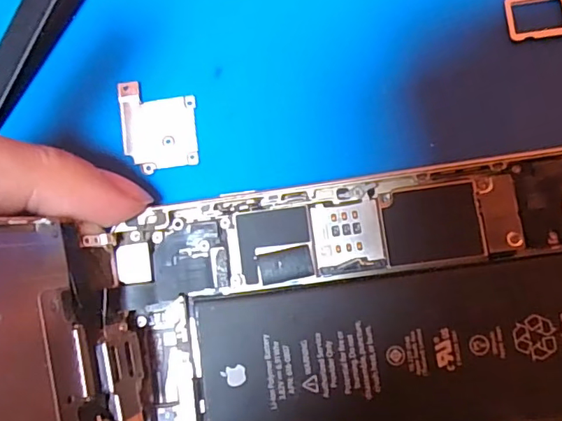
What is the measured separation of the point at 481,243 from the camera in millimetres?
121

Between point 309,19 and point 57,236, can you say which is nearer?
point 57,236

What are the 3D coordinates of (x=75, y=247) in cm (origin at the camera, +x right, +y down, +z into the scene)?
(-4.6, 0.8, 11.6)

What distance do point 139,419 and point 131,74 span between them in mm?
87

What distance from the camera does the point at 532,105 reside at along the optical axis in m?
0.127

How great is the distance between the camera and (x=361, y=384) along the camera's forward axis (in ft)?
0.396

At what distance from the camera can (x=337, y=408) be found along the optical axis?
0.399 feet

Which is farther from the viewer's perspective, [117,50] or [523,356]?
[117,50]

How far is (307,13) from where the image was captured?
0.138m

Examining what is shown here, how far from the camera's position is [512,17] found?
13.0cm

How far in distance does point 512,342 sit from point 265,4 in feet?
0.343

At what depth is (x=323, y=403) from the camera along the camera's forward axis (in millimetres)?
122

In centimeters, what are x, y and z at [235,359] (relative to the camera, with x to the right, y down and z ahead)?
(-1.1, 3.5, 12.4)

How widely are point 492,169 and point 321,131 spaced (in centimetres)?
4.3

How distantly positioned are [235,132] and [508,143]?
0.225 ft

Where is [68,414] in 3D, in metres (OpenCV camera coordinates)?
(-0.042, 0.041, 0.104)

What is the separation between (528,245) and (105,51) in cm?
11.9

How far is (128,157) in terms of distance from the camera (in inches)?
5.39

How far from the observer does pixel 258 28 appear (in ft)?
0.454

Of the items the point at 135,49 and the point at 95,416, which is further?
the point at 135,49

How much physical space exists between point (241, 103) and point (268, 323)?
2.25 inches
